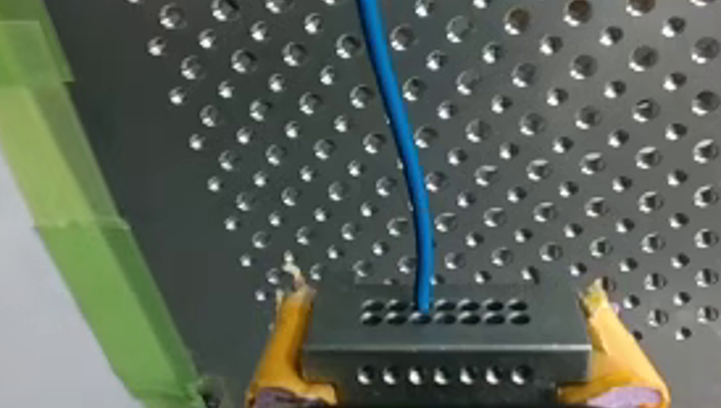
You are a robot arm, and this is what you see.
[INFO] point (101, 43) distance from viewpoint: 0.302m
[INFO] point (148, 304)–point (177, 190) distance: 0.071m
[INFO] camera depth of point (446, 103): 0.292m
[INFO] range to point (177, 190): 0.335m
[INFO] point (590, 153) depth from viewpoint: 0.292m
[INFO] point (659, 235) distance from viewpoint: 0.305m
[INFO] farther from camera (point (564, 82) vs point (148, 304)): Point (148, 304)
